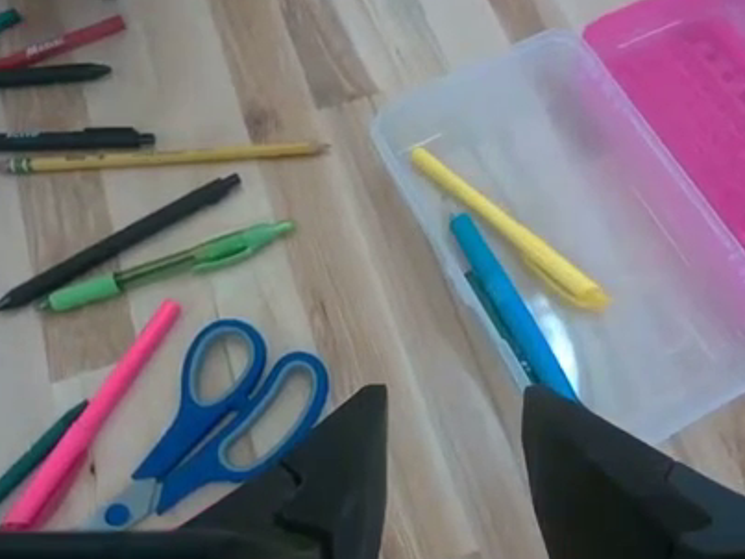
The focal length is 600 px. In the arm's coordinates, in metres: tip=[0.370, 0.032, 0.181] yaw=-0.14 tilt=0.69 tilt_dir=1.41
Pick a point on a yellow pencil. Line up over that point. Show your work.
Yellow pencil: pixel (132, 160)
Where the gripper would land: (412, 475)
Error right in the image ≈ -0.161 m
Error up in the image ≈ 0.171 m
Image right, in the arm's axes = (cos(yaw), sin(yaw)) = (cos(-0.14), sin(-0.14)) = (0.990, -0.140)
Image up, in the arm's axes = (-sin(yaw), cos(yaw)) = (0.140, 0.990)
Move = error right × image right + error up × image up = -0.161 × (0.990, -0.140) + 0.171 × (0.140, 0.990) = (-0.135, 0.192) m
New position = tip + move = (0.370, 0.032) + (-0.135, 0.192) = (0.235, 0.224) m
Distance to move = √((-0.135)² + 0.192²) = 0.235 m
Already lined up (within 0.02 m)? 0.235 ≥ 0.02, so no
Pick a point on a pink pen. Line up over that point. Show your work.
Pink pen: pixel (41, 496)
Where the gripper would land: (412, 475)
Error right in the image ≈ -0.175 m
Error up in the image ≈ -0.013 m
Image right, in the arm's axes = (cos(yaw), sin(yaw)) = (cos(-0.14), sin(-0.14)) = (0.990, -0.140)
Image up, in the arm's axes = (-sin(yaw), cos(yaw)) = (0.140, 0.990)
Move = error right × image right + error up × image up = -0.175 × (0.990, -0.140) + (-0.013) × (0.140, 0.990) = (-0.175, 0.012) m
New position = tip + move = (0.370, 0.032) + (-0.175, 0.012) = (0.195, 0.044) m
Distance to move = √((-0.175)² + 0.012²) = 0.175 m
Already lined up (within 0.02 m)? 0.175 ≥ 0.02, so no
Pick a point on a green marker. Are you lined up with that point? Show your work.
Green marker: pixel (235, 247)
Where the gripper would land: (412, 475)
Error right in the image ≈ -0.096 m
Error up in the image ≈ 0.117 m
Image right, in the arm's axes = (cos(yaw), sin(yaw)) = (cos(-0.14), sin(-0.14)) = (0.990, -0.140)
Image up, in the arm's axes = (-sin(yaw), cos(yaw)) = (0.140, 0.990)
Move = error right × image right + error up × image up = -0.096 × (0.990, -0.140) + 0.117 × (0.140, 0.990) = (-0.079, 0.129) m
New position = tip + move = (0.370, 0.032) + (-0.079, 0.129) = (0.291, 0.161) m
Distance to move = √((-0.079)² + 0.129²) = 0.151 m
Lined up (within 0.02 m)? 0.151 ≥ 0.02, so no
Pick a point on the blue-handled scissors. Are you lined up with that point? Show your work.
Blue-handled scissors: pixel (185, 461)
Where the gripper would land: (412, 475)
Error right in the image ≈ -0.111 m
Error up in the image ≈ 0.005 m
Image right, in the arm's axes = (cos(yaw), sin(yaw)) = (cos(-0.14), sin(-0.14)) = (0.990, -0.140)
Image up, in the arm's axes = (-sin(yaw), cos(yaw)) = (0.140, 0.990)
Move = error right × image right + error up × image up = -0.111 × (0.990, -0.140) + 0.005 × (0.140, 0.990) = (-0.109, 0.020) m
New position = tip + move = (0.370, 0.032) + (-0.109, 0.020) = (0.261, 0.052) m
Distance to move = √((-0.109)² + 0.020²) = 0.111 m
Lined up (within 0.02 m)? 0.111 ≥ 0.02, so no
